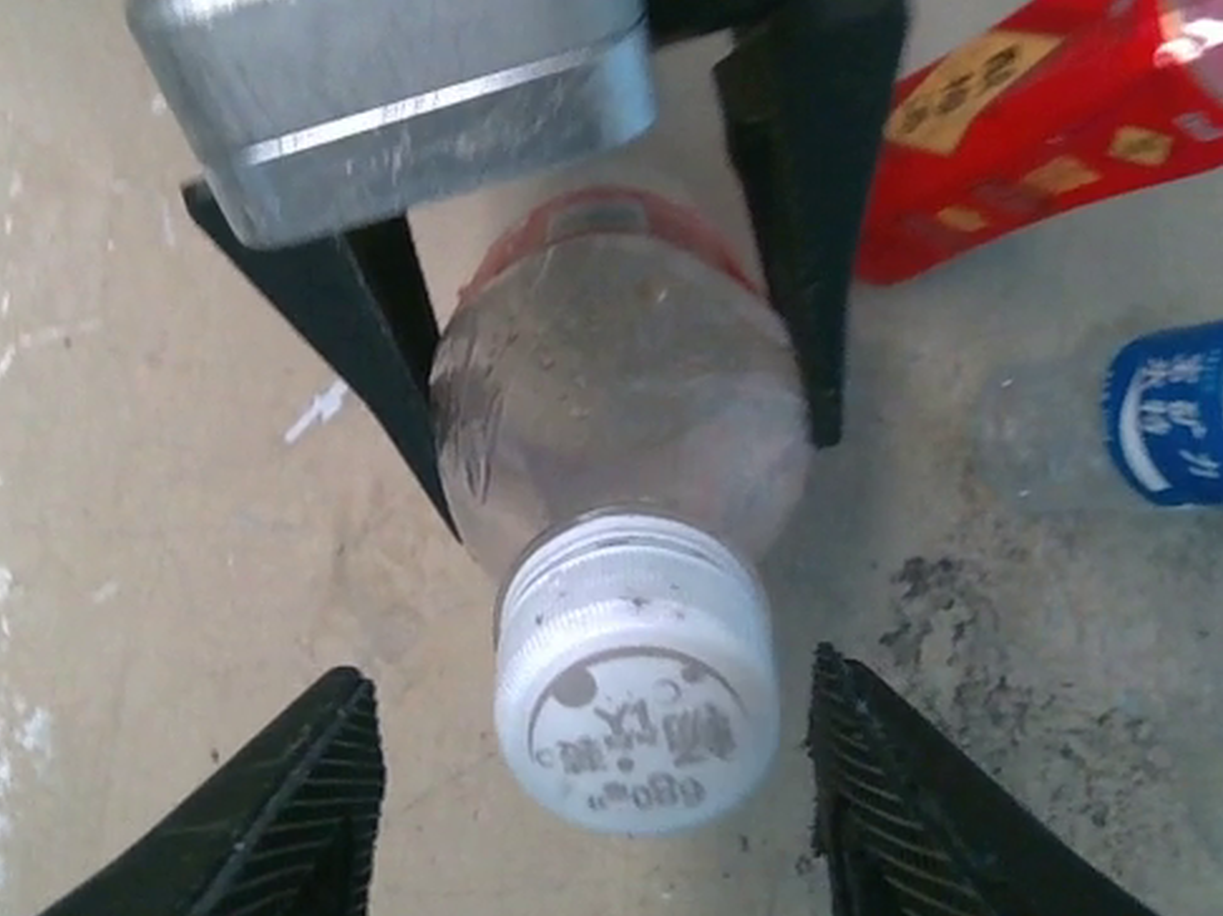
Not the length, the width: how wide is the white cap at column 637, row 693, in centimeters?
2.7
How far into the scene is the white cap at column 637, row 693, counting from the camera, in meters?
0.097
